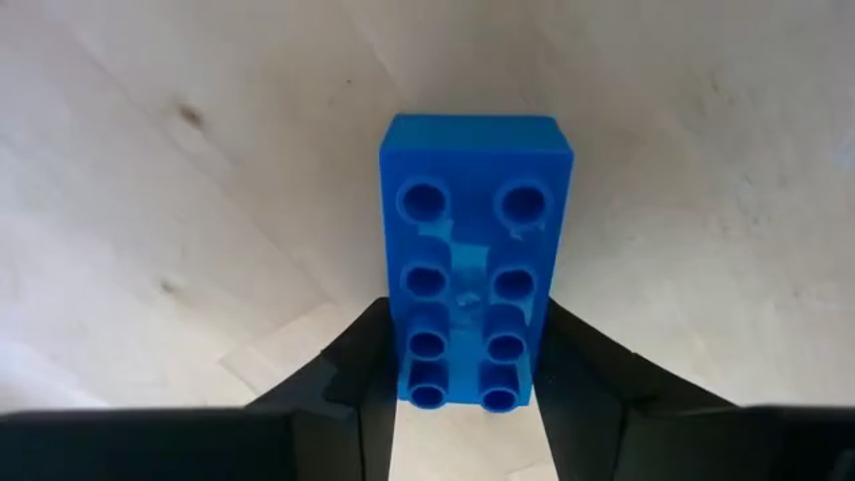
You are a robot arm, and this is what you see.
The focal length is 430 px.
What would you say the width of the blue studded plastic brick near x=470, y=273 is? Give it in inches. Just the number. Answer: 1.3
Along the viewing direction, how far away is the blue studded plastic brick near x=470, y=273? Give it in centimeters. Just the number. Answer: 8.6
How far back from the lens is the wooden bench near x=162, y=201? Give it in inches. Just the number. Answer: 4.4
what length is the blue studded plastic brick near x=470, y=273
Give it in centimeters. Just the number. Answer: 6.6
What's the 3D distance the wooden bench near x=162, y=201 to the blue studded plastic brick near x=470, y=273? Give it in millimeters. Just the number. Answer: 84
